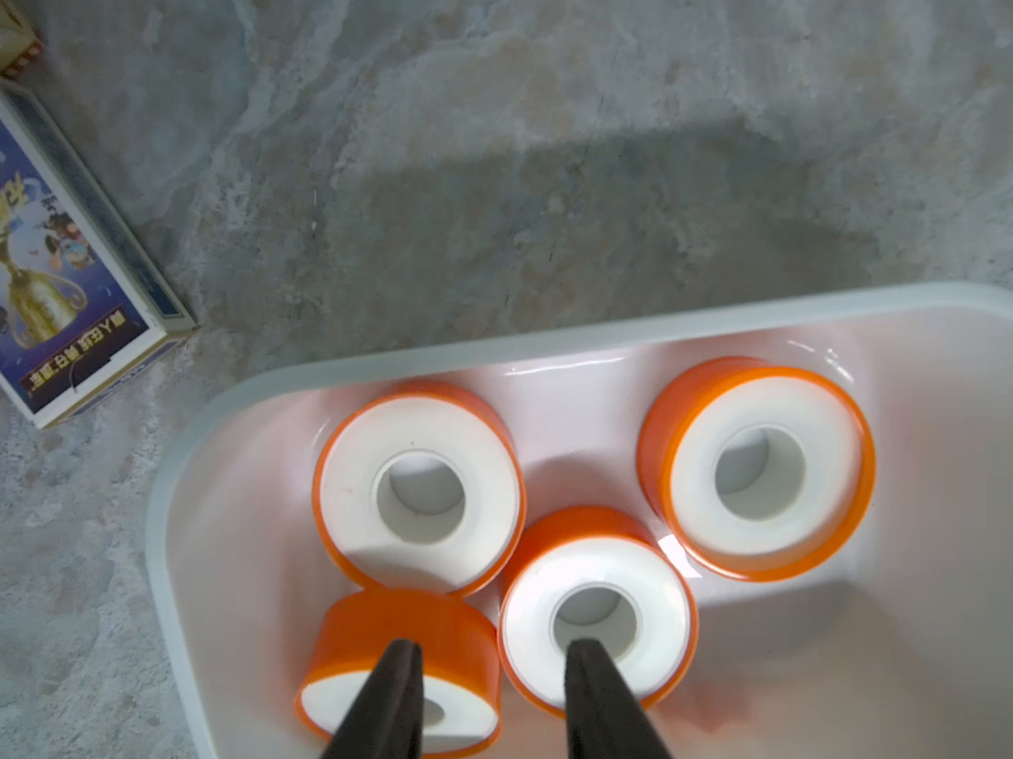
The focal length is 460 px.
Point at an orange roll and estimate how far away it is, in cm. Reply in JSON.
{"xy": [591, 581], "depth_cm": 16.9}
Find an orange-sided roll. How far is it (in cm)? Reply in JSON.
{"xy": [756, 464], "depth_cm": 17.9}
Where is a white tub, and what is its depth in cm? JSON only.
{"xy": [884, 678], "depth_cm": 17.2}
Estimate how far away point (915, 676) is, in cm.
16.3
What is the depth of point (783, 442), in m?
0.166
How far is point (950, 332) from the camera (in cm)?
12.3
